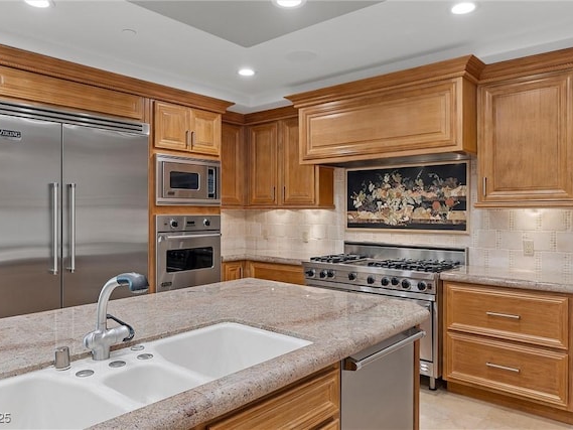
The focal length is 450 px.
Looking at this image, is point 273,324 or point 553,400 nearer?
point 273,324

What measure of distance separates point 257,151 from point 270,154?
204 mm

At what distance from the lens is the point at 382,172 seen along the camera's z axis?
4312mm

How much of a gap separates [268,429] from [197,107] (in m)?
3.47

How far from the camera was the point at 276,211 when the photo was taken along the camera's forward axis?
207 inches

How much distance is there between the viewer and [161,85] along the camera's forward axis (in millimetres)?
3899

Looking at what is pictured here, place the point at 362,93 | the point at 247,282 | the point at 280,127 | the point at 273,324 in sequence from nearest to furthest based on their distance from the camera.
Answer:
the point at 273,324
the point at 247,282
the point at 362,93
the point at 280,127

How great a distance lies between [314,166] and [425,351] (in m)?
2.05

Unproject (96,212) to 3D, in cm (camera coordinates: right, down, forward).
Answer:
(-146, -2, 341)

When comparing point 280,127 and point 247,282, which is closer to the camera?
point 247,282

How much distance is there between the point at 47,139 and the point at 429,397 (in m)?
3.34

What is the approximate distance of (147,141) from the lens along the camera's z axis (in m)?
3.79

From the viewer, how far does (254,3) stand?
94.1 inches

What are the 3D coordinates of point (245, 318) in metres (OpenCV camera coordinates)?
(-0.17, 0.42, 1.82)

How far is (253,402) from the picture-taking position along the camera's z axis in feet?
4.00

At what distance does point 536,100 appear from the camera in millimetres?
3243

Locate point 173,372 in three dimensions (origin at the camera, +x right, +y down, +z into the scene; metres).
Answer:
(-0.34, 0.47, 1.34)

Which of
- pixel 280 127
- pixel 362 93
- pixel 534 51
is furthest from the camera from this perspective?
pixel 280 127

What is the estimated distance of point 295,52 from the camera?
352 centimetres

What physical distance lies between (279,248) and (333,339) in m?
3.71

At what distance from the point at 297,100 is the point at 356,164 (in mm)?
830

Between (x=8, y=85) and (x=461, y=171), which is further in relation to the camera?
(x=461, y=171)

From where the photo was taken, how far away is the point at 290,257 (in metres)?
4.69
